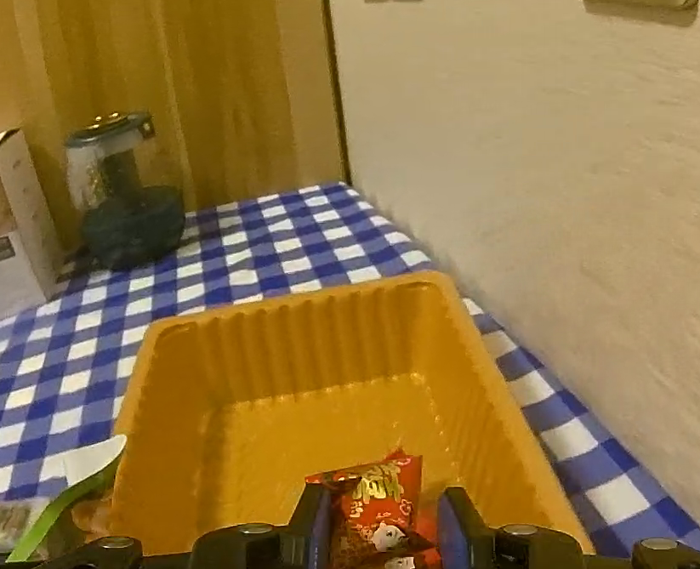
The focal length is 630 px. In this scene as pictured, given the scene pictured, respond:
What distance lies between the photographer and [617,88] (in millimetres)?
289

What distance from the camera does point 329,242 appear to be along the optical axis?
2.212 ft

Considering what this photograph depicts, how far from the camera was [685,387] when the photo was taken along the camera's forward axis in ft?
0.94

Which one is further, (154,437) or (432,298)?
(432,298)

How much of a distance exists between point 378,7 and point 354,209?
0.808ft

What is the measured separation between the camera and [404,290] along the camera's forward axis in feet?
1.42

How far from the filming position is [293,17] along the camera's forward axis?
0.75 m

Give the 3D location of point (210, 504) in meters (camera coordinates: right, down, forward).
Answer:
(-0.084, 0.129, 0.357)

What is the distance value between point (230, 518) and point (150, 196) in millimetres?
427

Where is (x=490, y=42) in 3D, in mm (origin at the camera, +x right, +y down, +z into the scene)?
(92, -165, 402)

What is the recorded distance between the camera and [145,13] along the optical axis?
0.70 m

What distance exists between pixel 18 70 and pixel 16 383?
0.39 metres

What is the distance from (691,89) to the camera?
0.784ft

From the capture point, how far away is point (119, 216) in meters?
0.67

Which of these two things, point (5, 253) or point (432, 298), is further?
point (5, 253)

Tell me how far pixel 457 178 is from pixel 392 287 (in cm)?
13.7

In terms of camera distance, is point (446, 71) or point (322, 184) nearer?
point (446, 71)

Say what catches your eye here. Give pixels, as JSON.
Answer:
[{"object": "red packet", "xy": [377, 526]}]
